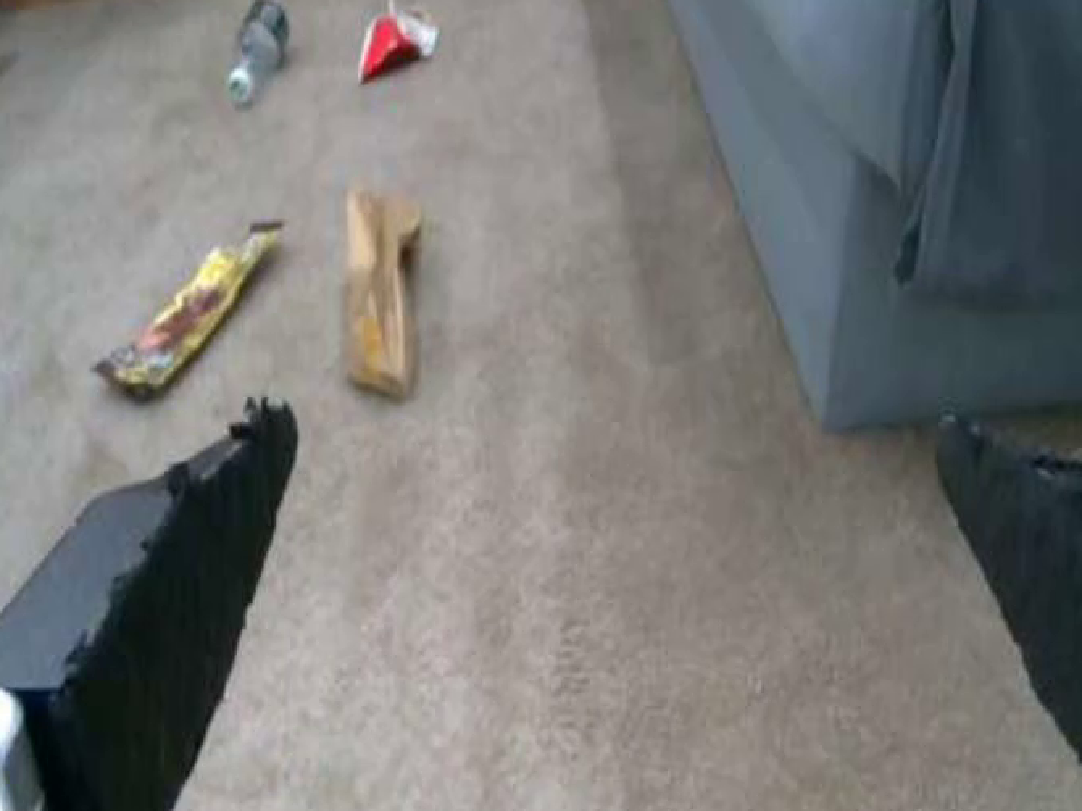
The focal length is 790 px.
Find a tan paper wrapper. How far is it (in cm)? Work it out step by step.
Location: (381, 287)
Endpoints: (380, 393), (384, 195)
Size in the image = √((384 - 380)² + (393 - 195)²) = 198 px
Real size ≈ 17.5 cm
Distance = focal length · real size / size in the image = 790 · 17.5 / 198 = 69.8 cm
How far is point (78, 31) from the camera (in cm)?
137.2
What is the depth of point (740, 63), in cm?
70.8
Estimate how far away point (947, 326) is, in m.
0.527
